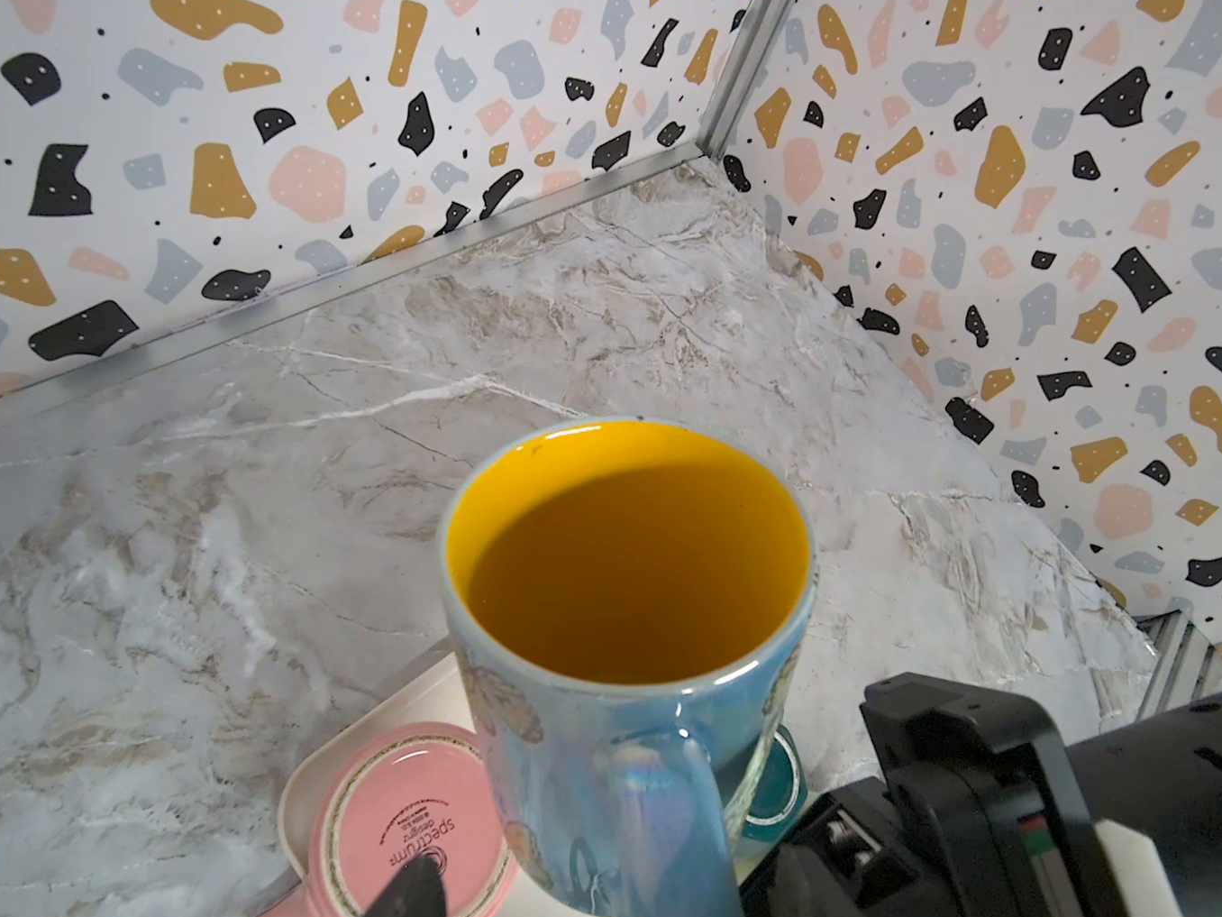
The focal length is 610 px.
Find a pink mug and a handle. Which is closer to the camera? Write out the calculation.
Pink mug: at (411, 795), depth ≈ 25.7 cm
Handle: at (675, 912), depth ≈ 9.7 cm
Compare the depths: 9.7 < 25.7
Answer: handle
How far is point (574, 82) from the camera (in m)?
0.540
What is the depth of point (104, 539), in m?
0.363
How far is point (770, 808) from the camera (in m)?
0.312
